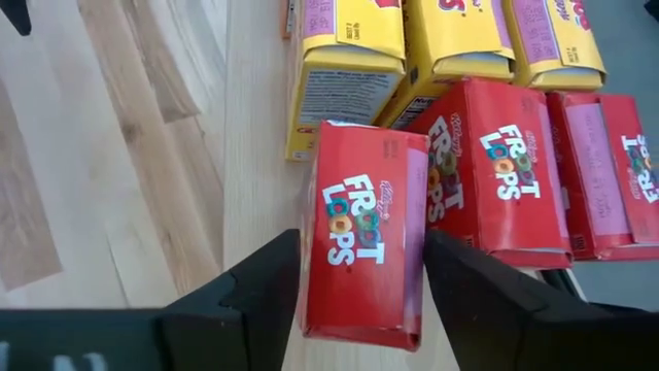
| approach-axis distance from the gripper tips to the shelf board at [256, 155] | 0.127 m. |
| hand lateral shift for the shelf board at [256, 155] | Left 0.063 m. |
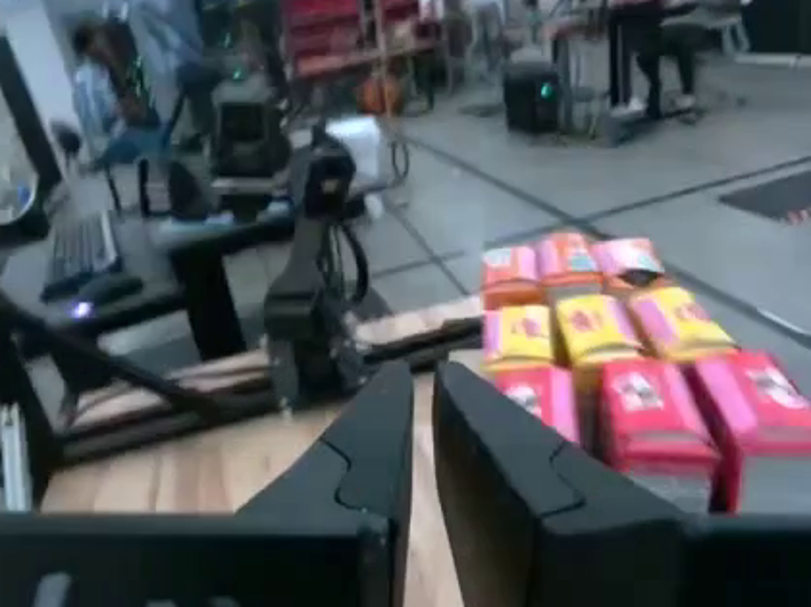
| approach-axis distance from the gripper tips to the boxes at [627, 347] | 0.208 m. |
| hand lateral shift for the boxes at [627, 347] | Right 0.132 m. |
